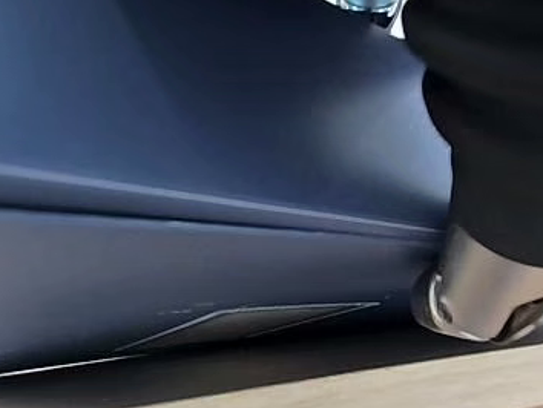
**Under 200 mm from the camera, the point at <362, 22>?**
Yes

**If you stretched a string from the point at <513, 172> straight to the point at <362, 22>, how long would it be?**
~54 mm

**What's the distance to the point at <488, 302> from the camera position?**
~86 mm

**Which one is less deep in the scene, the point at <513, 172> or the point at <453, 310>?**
The point at <513, 172>

